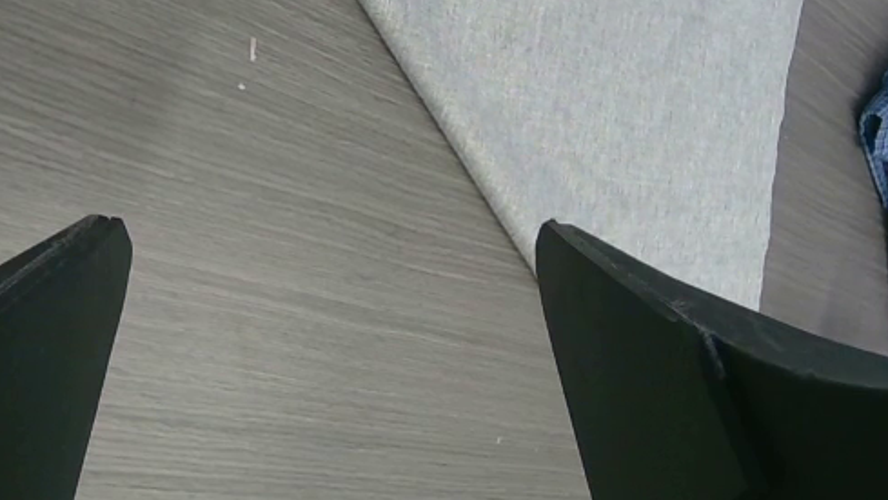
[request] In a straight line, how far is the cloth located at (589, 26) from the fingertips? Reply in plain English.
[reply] Around 0.328 m, I'd say.
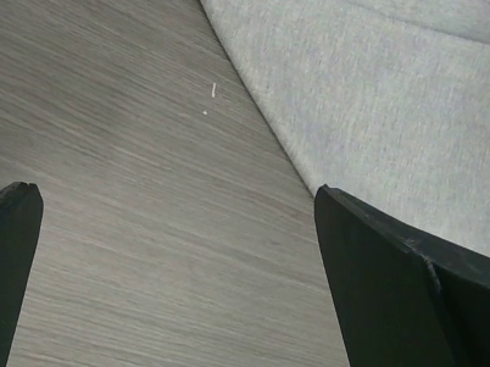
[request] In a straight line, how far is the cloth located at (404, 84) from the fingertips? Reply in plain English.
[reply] Around 0.324 m, I'd say.
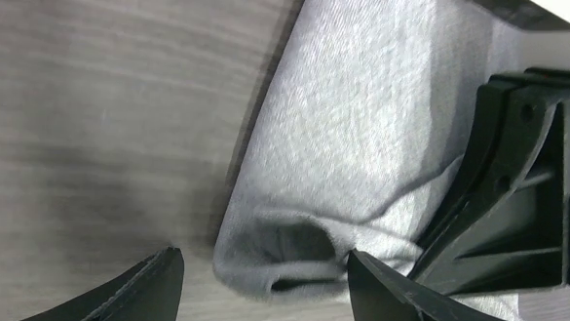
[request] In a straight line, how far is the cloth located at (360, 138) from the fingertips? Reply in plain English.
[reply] Around 0.079 m, I'd say.
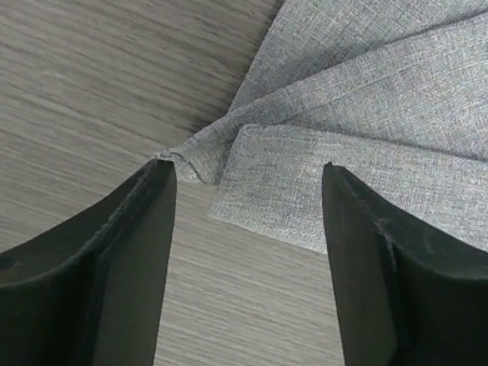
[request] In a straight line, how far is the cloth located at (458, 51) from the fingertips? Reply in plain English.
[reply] Around 0.092 m, I'd say.
